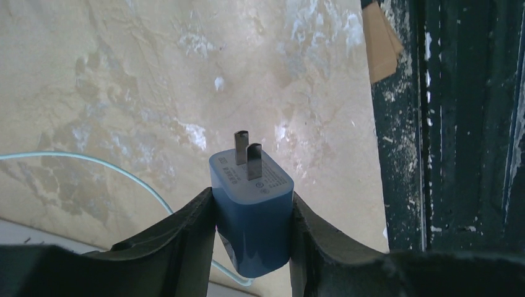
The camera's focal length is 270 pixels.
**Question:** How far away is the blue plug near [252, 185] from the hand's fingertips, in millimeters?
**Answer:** 42

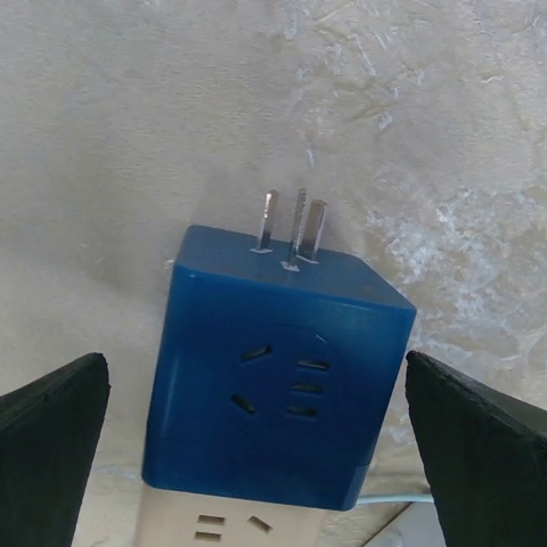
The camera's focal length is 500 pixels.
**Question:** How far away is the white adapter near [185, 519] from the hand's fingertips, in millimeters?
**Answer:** 48

